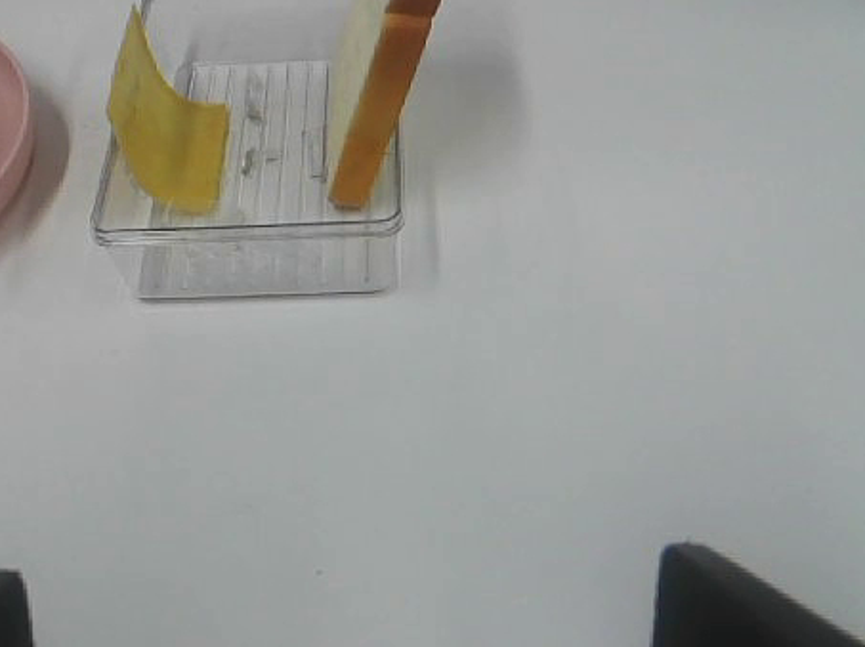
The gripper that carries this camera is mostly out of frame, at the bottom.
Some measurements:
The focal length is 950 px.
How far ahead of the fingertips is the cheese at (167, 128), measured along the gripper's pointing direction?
about 39.9 cm
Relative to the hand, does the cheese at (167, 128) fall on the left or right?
left
